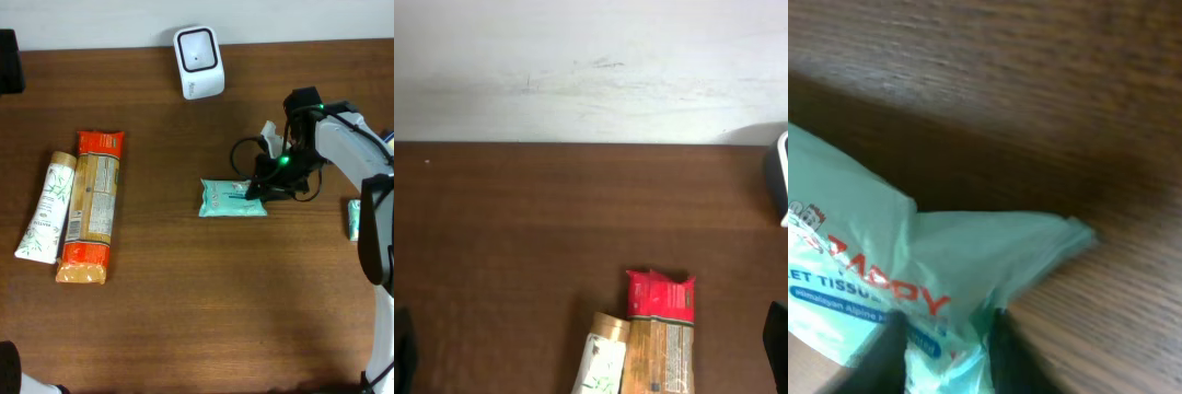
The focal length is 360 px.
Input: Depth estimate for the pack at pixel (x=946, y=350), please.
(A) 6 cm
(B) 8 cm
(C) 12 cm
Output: B
